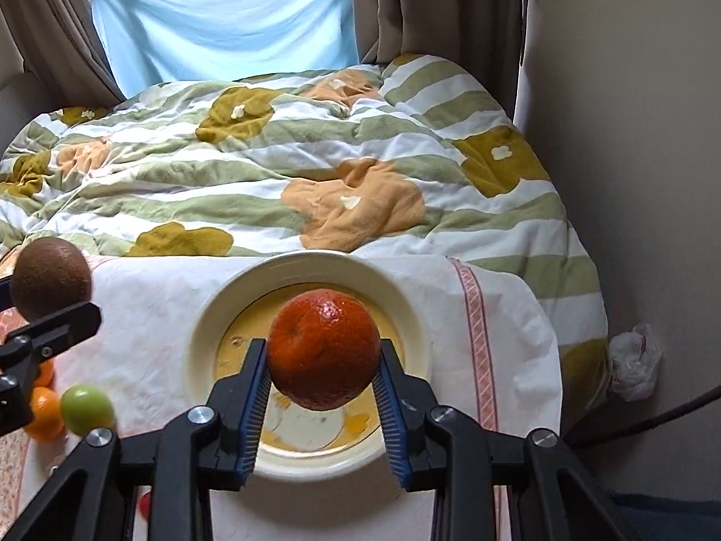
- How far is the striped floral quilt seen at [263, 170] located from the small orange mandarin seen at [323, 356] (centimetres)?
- The distance is about 71.2 cm.
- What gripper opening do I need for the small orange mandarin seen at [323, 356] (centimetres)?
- That'd be about 3.5 cm.
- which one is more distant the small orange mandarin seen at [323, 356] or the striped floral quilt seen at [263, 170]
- The striped floral quilt, by depth.
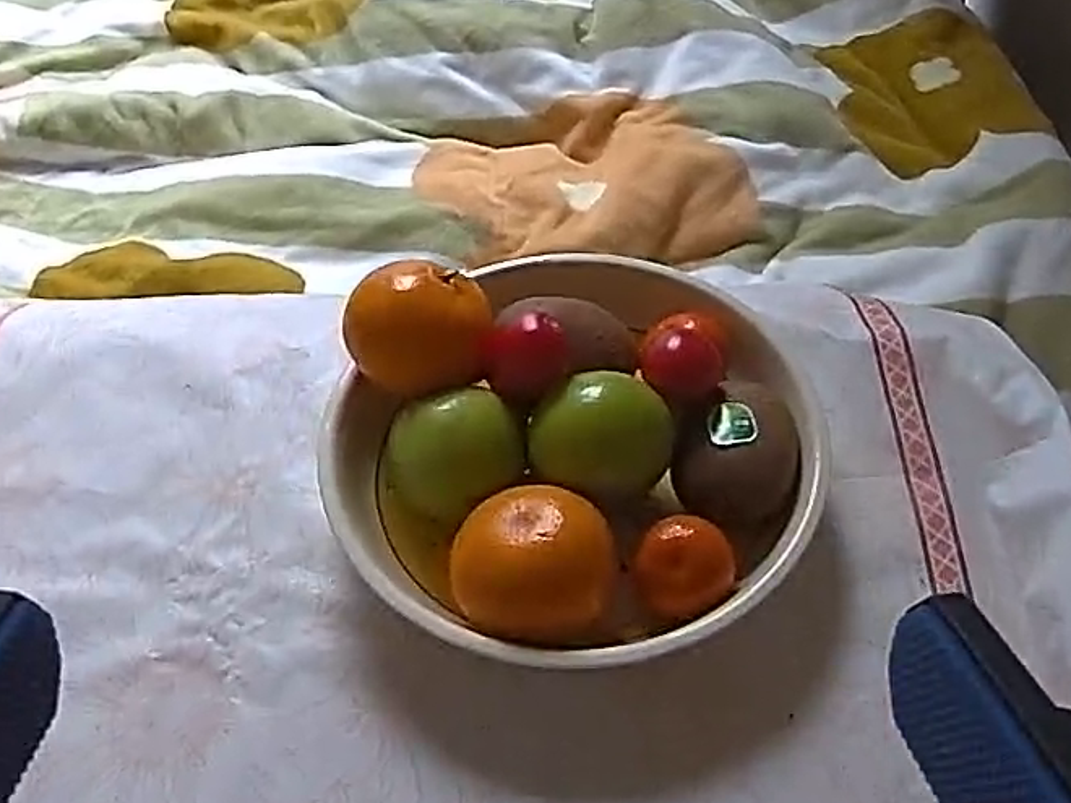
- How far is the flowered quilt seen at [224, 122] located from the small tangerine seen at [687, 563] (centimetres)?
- The distance is about 70.0 cm.
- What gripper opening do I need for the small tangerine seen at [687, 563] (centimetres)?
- That'd be about 3.7 cm.
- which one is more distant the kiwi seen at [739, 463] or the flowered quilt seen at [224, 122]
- The flowered quilt, by depth.
